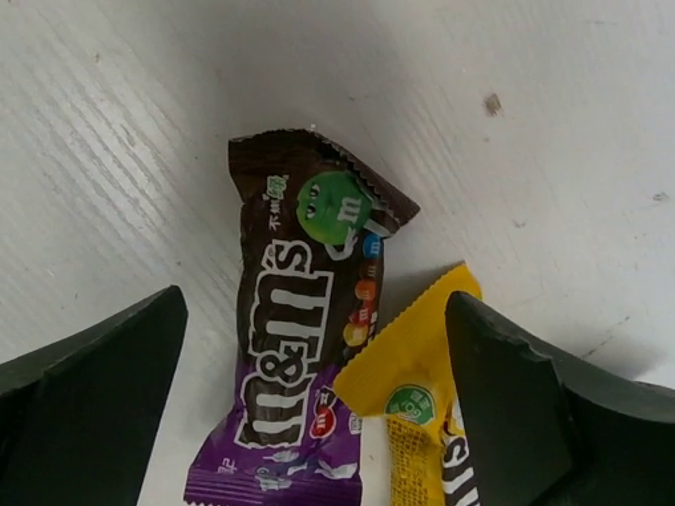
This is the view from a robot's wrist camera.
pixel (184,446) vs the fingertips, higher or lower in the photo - lower
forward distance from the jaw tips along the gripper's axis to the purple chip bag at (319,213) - 0.017 meters
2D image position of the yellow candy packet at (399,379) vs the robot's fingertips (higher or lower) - lower
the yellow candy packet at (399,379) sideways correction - 0.026 meters to the right
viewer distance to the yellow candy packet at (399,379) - 0.163 meters
